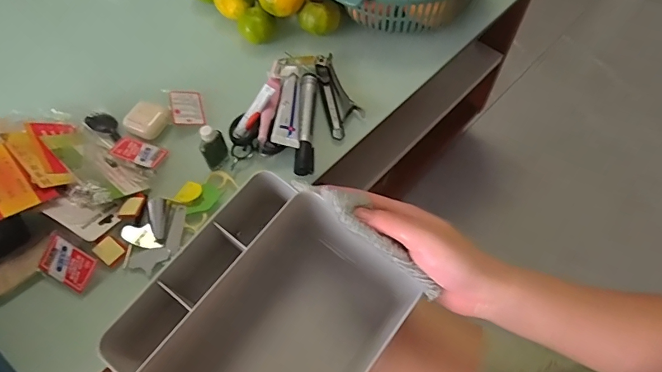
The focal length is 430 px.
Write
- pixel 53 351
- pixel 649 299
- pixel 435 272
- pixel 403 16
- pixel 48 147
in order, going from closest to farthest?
pixel 435 272
pixel 649 299
pixel 53 351
pixel 48 147
pixel 403 16

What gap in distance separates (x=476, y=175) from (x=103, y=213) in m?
0.800

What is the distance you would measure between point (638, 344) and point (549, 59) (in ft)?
3.283

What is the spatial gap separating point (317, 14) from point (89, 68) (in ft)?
1.390

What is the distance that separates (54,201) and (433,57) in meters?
0.463

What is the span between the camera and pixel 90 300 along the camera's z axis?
1.317 feet

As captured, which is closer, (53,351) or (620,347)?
(620,347)

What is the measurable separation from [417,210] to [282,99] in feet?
0.749

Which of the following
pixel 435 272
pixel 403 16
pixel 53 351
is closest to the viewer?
pixel 435 272

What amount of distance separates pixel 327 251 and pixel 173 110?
24.2cm

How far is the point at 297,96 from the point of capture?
0.480m

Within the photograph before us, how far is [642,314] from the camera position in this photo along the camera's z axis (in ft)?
1.051

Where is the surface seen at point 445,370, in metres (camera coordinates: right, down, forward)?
(0.110, 0.178, 0.412)

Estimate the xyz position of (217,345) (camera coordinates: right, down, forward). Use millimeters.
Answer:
(-96, 136, 365)

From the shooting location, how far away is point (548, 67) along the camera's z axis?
3.765 ft

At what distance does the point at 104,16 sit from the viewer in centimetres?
67.8

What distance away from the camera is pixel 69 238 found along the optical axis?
395 mm

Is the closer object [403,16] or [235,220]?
[235,220]

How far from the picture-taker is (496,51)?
29.86 inches

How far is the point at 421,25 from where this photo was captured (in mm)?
548

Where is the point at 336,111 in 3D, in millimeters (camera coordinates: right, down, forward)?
(6, -85, 488)

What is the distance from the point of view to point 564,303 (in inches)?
12.24

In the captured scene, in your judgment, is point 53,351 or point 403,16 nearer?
point 53,351
